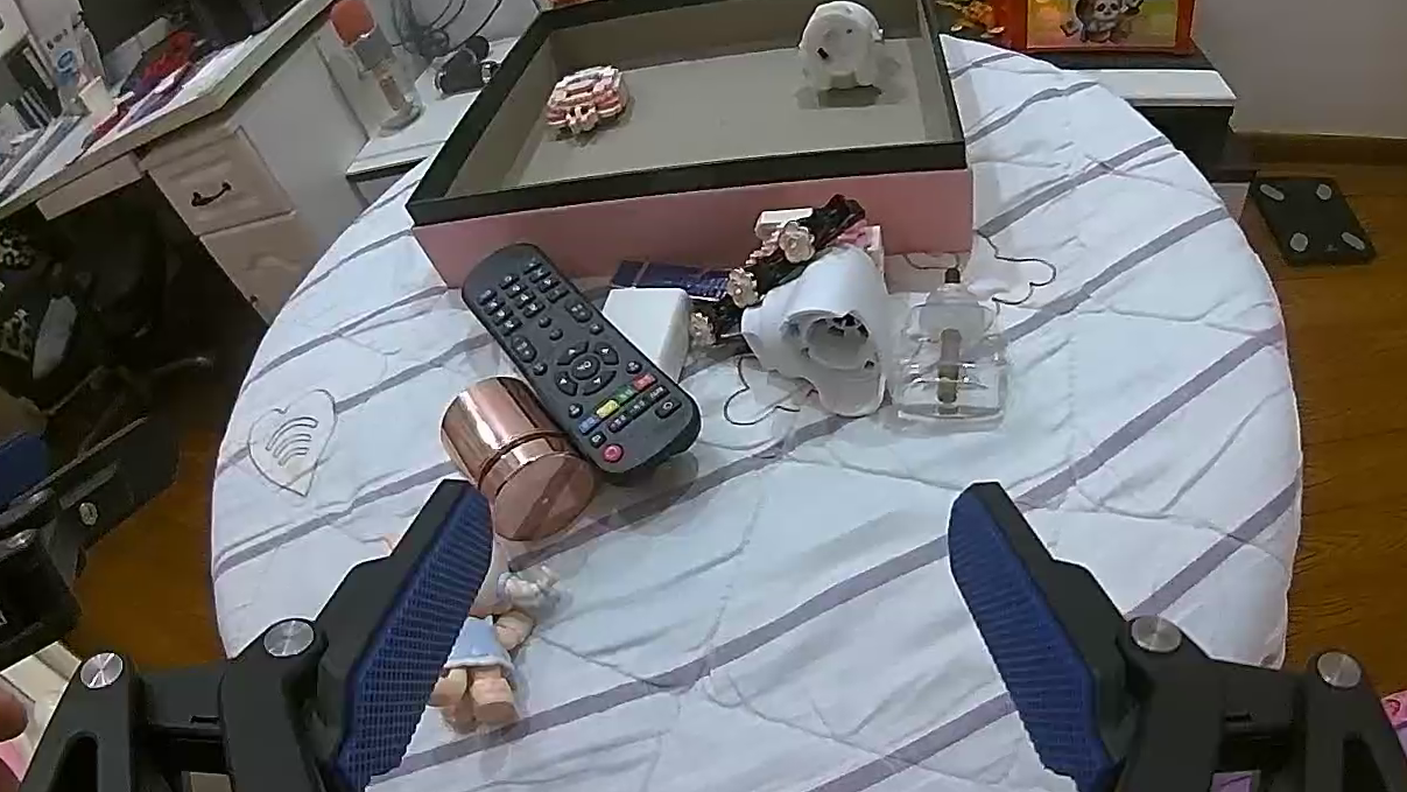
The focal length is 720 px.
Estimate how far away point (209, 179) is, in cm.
97.4
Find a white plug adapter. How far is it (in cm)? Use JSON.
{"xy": [836, 342], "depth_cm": 26.7}
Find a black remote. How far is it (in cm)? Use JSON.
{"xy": [582, 359], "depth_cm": 28.5}
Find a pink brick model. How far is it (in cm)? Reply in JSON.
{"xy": [591, 99], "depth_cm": 44.8}
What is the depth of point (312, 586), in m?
0.267
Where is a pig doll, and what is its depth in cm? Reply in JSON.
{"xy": [486, 657], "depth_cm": 21.6}
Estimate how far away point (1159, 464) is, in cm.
22.2
